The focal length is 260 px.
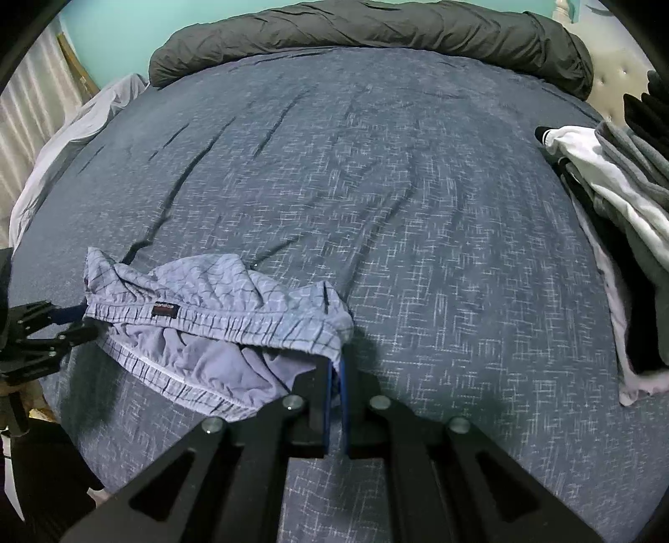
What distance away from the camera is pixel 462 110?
334 millimetres

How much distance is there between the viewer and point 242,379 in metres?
0.155

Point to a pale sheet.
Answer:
(75,138)

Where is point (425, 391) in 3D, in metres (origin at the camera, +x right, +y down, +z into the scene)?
(0.064, 0.073, 0.160)

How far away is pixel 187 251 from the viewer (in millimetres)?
239

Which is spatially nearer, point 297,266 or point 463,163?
point 297,266

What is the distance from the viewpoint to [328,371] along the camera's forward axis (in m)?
0.111

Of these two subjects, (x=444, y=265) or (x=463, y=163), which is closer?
(x=444, y=265)

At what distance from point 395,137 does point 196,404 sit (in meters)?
0.365

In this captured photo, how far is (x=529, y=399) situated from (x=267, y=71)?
816 mm

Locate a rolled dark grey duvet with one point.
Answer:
(376, 37)

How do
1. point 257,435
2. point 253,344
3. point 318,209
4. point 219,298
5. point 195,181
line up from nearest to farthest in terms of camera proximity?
point 257,435 < point 253,344 < point 219,298 < point 318,209 < point 195,181

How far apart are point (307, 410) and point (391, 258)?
0.161 metres

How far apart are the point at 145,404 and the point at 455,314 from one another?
0.917ft

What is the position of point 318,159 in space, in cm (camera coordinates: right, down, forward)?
(-1.8, -14.8, 27.9)

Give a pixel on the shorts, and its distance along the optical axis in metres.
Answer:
[218,317], 0.173 metres

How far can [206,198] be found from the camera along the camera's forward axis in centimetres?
27.2

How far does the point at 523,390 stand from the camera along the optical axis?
14.4cm

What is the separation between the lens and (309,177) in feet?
0.867

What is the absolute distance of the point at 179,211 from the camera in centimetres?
27.1
